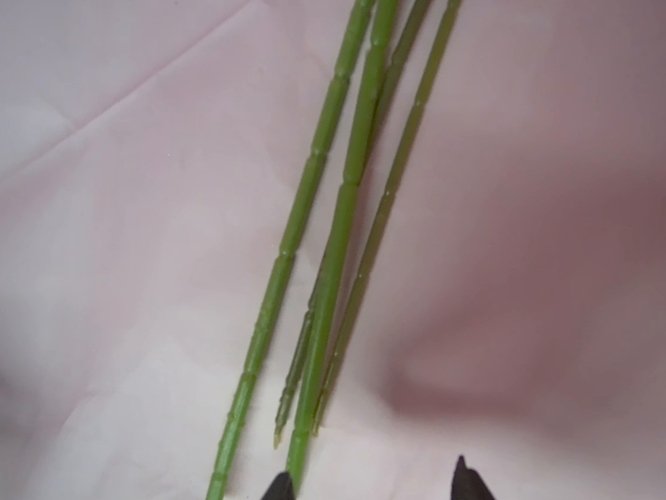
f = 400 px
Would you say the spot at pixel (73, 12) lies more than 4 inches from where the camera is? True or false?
true

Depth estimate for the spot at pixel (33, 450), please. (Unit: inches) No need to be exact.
The depth is 6 inches.

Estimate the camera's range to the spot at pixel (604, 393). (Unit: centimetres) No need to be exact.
The spot at pixel (604, 393) sits about 11 centimetres away.

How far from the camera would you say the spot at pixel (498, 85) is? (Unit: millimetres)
Depth: 108 millimetres.

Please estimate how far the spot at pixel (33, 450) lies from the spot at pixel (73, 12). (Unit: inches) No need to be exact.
Close to 6 inches.

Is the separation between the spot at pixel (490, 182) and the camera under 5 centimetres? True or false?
false

